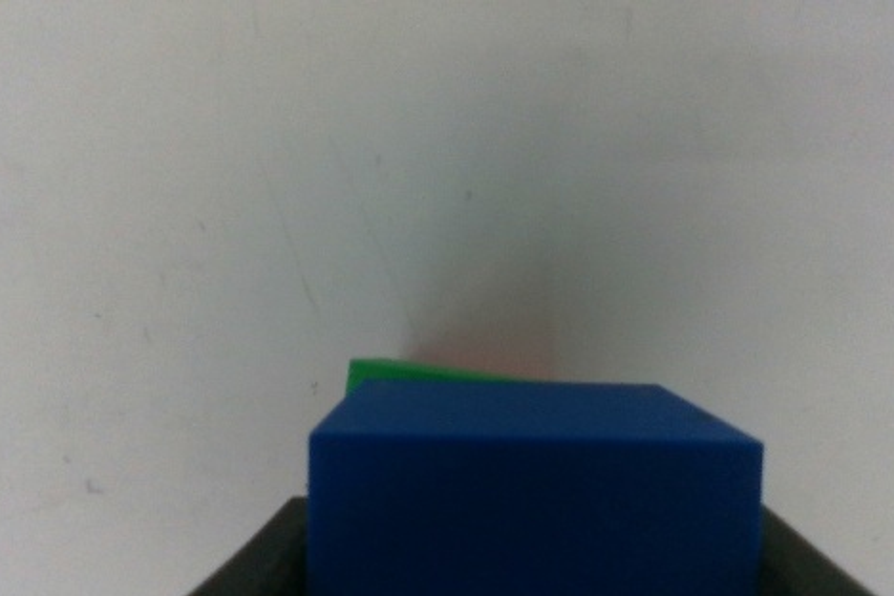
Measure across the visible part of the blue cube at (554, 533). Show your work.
Physical span ≈ 5.3 cm
Endpoints: (308, 533), (759, 533)
Span in the image = 759 − 308 = 451 px
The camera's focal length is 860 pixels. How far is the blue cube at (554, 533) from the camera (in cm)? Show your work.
Depth = focal length × physical span / span in the image = 860 × 5.3 / 451 = 10.1 cm
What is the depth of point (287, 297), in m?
0.26
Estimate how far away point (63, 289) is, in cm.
25.9
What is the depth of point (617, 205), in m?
0.27
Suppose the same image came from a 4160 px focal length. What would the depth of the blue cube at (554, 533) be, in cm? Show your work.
Depth = focal length × physical span / span in the image = 4160 × 5.3 / 451 = 48.9 cm
